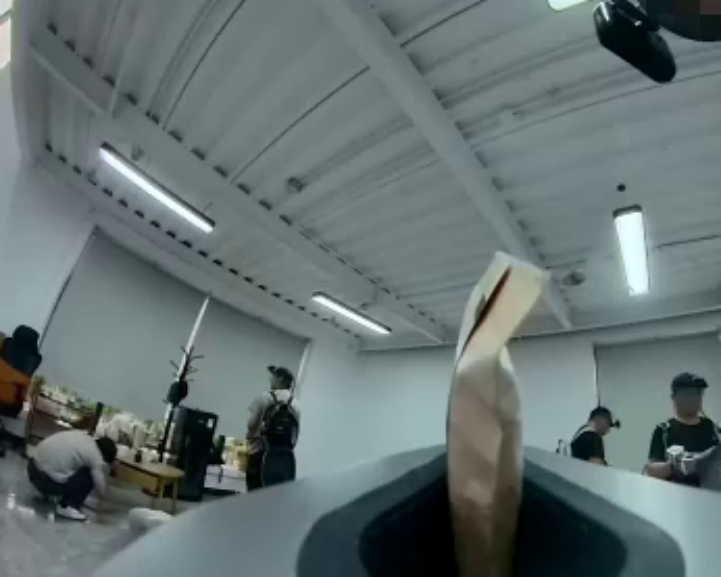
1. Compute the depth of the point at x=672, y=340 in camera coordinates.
about 2.42 m
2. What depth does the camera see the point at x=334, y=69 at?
about 1.66 m
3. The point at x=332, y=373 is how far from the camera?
about 5.50 m
